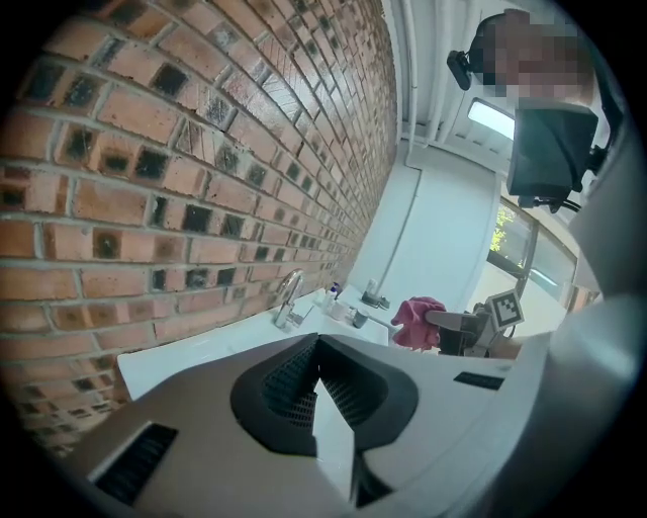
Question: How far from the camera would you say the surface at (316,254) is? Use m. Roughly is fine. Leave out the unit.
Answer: 0.74

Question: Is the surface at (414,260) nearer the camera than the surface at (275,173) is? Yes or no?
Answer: no

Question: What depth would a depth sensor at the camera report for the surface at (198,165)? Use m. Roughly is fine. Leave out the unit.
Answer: 0.18

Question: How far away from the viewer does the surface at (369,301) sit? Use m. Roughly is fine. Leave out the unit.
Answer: 1.36

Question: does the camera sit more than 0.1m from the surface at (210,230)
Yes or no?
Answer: yes

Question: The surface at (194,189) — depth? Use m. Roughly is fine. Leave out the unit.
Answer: 0.20

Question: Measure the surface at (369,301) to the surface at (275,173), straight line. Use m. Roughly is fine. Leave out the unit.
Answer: 1.33

